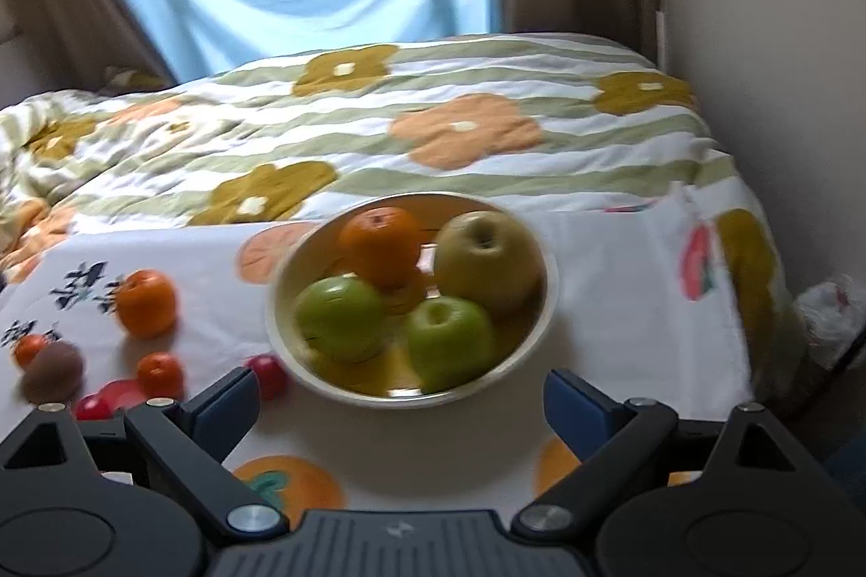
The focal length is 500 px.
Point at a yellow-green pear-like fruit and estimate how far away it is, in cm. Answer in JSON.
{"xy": [489, 260], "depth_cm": 30.0}
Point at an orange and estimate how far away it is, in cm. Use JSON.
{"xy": [382, 240], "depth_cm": 34.8}
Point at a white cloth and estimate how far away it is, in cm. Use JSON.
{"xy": [611, 313], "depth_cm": 32.6}
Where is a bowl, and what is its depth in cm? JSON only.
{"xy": [548, 280], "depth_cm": 31.1}
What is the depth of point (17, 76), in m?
1.296
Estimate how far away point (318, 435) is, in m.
0.294
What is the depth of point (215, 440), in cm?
10.1
